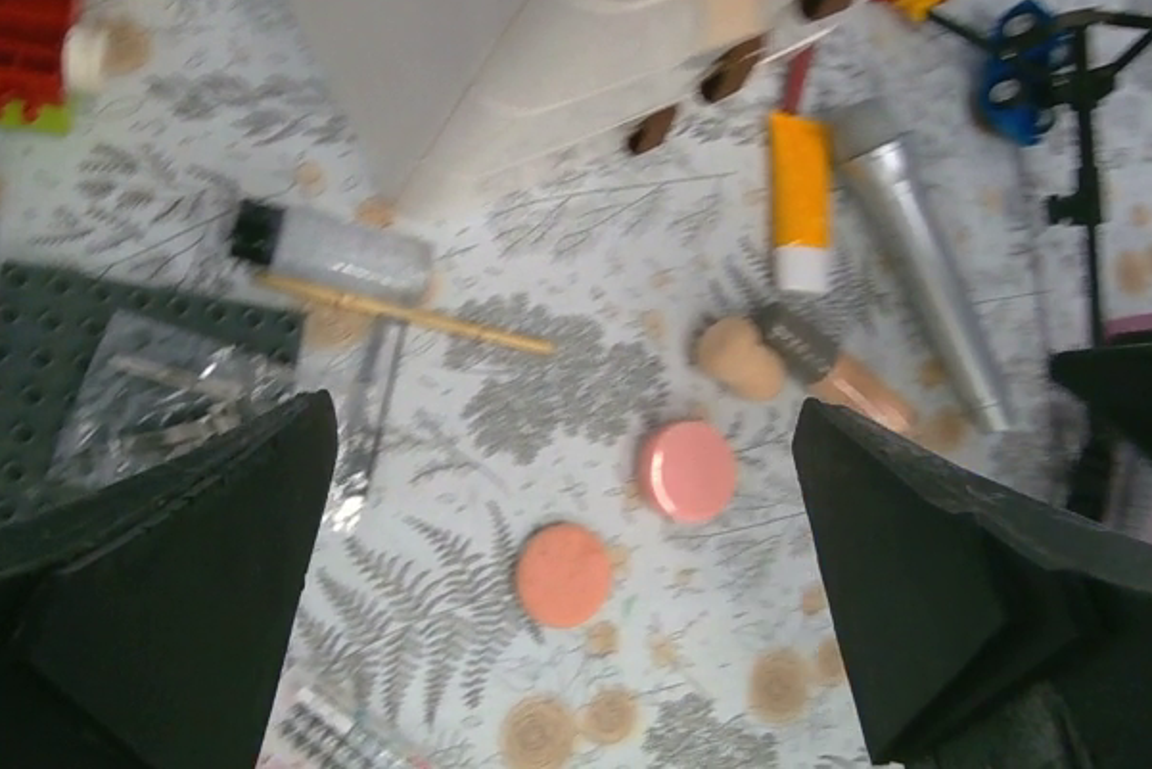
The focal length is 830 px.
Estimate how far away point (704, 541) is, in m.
0.468
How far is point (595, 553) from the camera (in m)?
0.436
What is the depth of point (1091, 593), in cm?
6.7
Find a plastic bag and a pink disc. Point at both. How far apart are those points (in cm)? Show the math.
Plastic bag: at (175, 386), depth ~ 35.8 cm
Pink disc: at (689, 461), depth ~ 45.4 cm
Offset across the image ~ 24.2 cm
Depth offset = 45.4 - 35.8 = 9.6 cm
Straight-line distance = sqrt(offset across the image**2 + depth offset**2) = sqrt(24.2**2 + 9.6**2) = 26.0 cm
